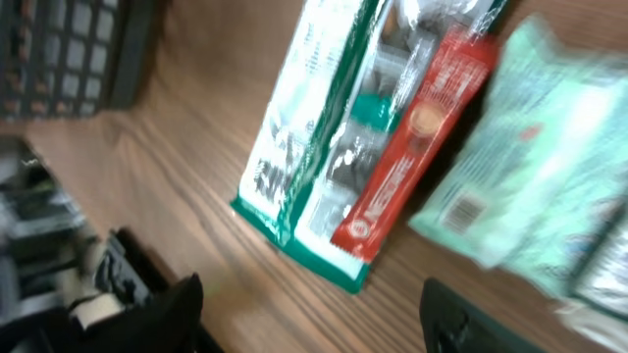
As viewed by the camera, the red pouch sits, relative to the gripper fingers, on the right.
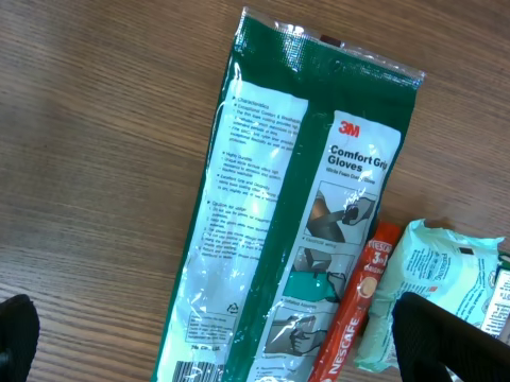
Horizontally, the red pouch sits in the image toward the right.
